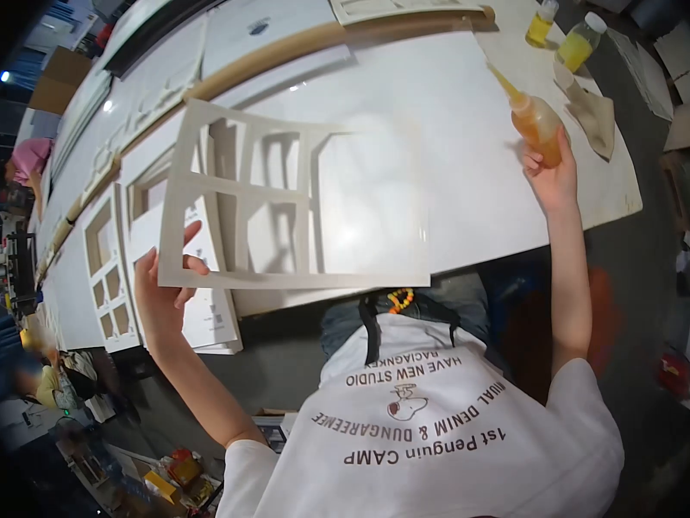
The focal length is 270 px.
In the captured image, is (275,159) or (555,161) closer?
(555,161)

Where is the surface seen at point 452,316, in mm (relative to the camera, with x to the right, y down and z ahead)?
(170, 93, 392)

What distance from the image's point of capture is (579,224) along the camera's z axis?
0.827 feet

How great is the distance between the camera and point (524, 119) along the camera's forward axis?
217 mm

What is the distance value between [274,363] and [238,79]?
1340 mm

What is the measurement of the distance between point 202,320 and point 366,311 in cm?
27.0

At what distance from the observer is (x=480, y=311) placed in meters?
0.419

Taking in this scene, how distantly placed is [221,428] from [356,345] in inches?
10.21

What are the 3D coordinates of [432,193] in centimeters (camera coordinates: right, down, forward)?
(12.5, -9.6, 36.0)

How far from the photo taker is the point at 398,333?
399 mm

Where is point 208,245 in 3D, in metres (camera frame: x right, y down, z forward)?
(-0.206, -0.020, 0.358)

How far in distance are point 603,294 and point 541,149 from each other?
756 mm

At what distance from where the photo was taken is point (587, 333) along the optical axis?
0.821 ft

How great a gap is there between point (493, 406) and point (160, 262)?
1.228ft

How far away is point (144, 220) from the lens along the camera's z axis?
1.395 ft

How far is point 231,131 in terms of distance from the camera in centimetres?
45.6

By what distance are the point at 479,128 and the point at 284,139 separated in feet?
1.056

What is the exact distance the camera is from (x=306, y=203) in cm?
37.5

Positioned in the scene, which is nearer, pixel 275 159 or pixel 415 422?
pixel 415 422

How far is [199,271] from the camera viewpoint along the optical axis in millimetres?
251
